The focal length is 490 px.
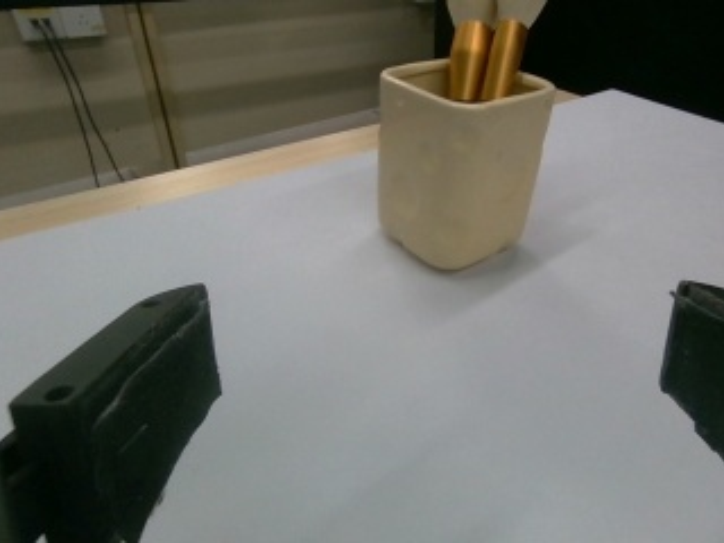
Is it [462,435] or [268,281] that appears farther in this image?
[268,281]

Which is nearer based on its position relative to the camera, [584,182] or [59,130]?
[584,182]

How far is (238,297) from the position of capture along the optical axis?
291mm

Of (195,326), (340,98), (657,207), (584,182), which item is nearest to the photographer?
(195,326)

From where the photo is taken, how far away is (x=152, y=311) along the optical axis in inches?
3.24

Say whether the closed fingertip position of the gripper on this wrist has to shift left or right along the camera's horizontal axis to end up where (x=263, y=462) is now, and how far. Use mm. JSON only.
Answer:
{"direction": "left", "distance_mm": 57}

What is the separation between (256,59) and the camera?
1442 millimetres

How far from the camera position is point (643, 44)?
95.7cm

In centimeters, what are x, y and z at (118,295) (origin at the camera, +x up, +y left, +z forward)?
(-1.4, 14.1, 29.2)

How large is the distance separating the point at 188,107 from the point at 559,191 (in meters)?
1.252

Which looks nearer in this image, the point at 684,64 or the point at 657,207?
the point at 657,207

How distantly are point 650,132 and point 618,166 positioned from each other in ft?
0.372

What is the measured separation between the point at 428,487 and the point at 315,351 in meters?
0.091

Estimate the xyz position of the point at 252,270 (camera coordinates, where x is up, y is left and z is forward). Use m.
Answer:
(0.001, 0.068, 0.313)

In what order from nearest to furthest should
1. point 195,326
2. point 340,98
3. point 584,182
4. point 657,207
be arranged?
point 195,326 < point 657,207 < point 584,182 < point 340,98

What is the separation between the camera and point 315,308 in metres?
0.283

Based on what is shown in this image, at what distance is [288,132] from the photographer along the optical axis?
1.622m

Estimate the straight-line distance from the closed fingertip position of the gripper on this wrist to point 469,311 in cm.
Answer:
17.6

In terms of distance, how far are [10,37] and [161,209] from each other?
105.2cm

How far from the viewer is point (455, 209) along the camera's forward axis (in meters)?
0.275

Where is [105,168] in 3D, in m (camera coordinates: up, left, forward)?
(0.272, 0.676, 1.331)

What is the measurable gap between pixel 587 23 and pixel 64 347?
118.7cm

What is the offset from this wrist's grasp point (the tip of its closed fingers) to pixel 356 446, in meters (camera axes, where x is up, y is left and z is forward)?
(-0.068, 0.018, 0.098)

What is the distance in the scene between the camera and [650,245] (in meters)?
0.336

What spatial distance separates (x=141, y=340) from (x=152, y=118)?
1446 mm

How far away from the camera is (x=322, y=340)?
0.263 m

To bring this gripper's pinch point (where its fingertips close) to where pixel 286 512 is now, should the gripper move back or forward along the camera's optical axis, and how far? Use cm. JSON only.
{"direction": "forward", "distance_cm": 7.5}
